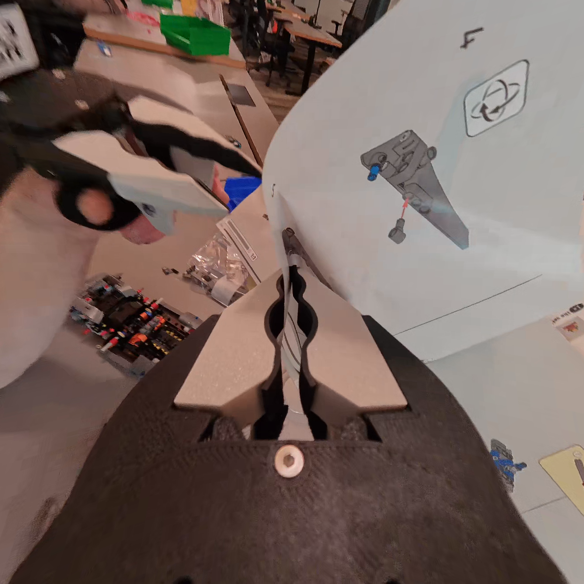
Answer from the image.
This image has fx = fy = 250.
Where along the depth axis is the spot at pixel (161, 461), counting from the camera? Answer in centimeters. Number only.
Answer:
4.9
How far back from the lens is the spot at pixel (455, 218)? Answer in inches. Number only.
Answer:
4.3
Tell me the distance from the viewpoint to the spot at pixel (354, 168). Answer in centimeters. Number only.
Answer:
10.1
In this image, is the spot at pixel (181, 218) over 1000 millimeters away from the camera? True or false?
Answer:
False
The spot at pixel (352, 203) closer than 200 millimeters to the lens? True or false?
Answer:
True
